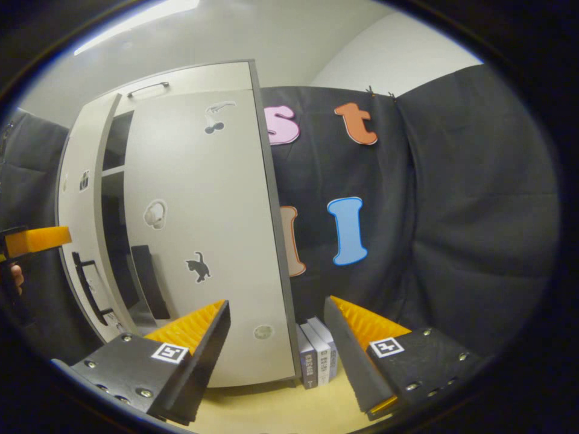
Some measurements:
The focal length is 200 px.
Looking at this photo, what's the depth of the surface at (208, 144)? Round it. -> Around 30 centimetres
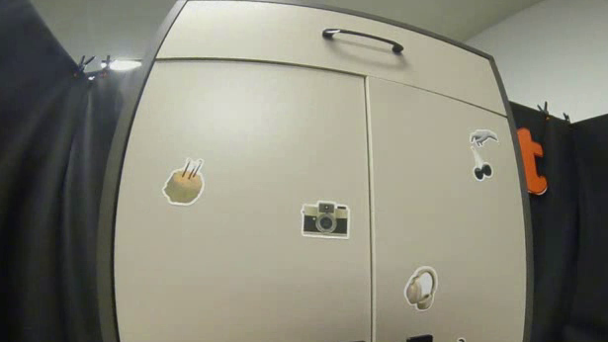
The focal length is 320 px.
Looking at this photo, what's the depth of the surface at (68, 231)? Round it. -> Around 58 centimetres
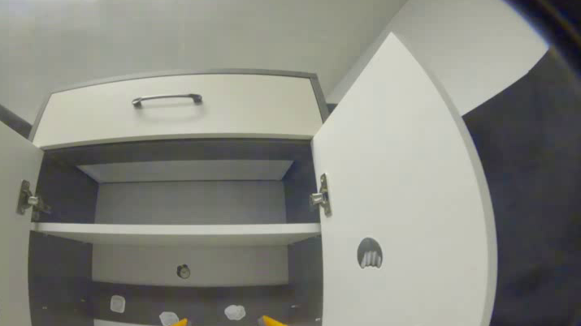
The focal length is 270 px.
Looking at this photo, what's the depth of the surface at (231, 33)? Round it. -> Around 180 centimetres
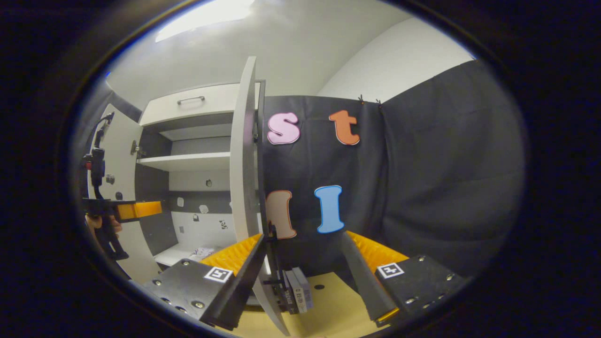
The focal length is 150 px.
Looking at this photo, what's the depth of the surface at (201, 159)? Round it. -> Around 38 centimetres
